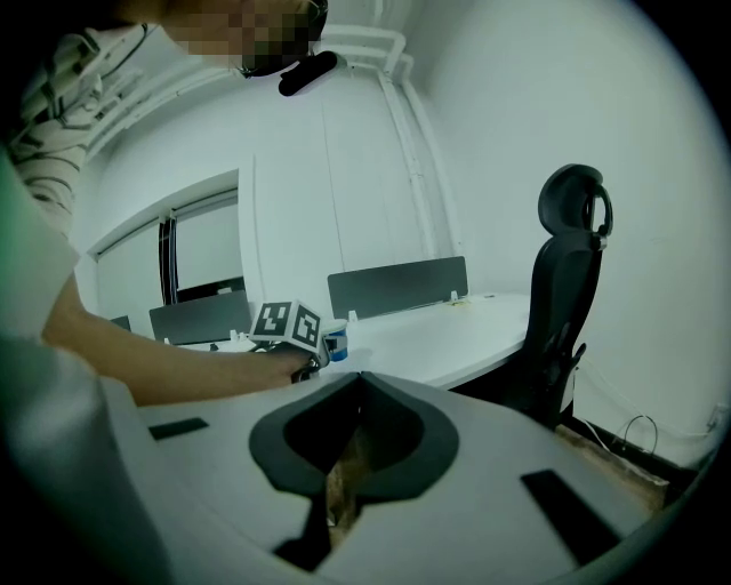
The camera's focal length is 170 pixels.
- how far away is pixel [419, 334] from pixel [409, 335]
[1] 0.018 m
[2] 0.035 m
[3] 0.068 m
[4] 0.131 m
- 2
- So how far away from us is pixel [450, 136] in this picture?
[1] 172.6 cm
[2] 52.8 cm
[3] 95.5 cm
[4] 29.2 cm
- 3
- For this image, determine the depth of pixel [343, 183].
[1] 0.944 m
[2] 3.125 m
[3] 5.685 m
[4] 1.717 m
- 1
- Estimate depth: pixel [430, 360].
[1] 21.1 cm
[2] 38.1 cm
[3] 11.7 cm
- 2
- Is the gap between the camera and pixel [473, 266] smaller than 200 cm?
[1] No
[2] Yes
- 2
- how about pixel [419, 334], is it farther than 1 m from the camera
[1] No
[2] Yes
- 1
